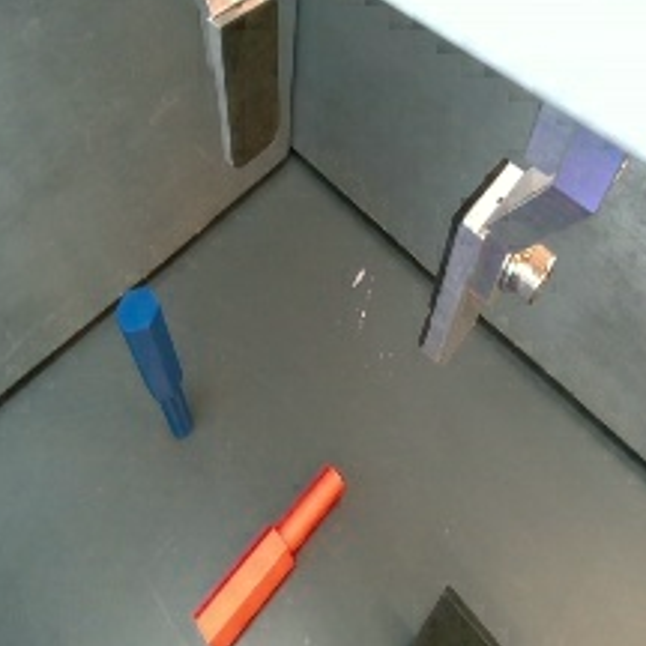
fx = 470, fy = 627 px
Camera-to-red peg at (x=270, y=563) range? Tell me briefly. Looks like 25.8 cm.
Checking: how far is pixel (x=70, y=560) from pixel (x=533, y=623)? Tell me briefly. Straight line: 27.2 cm.
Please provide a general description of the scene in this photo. The photo looks down into a corner where a dark grey floor meets two grey walls. A blue peg and a red-orange peg, each with a thicker section and a narrower section, are on the floor. Separated gripper fingers extend into view from the top, and part of a dark object is visible at the bottom edge.
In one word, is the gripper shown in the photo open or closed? Open
Find the depth of pixel (x=533, y=623). Tell me briefly. I'd say 26.7 cm.
how far is it the red peg at (x=270, y=563) to pixel (x=360, y=186)
Tell me briefly. It's about 24.6 cm.
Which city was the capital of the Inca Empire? The capital of the Inca Empire was Cusco.
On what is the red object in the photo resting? On a flat dark grey surface.
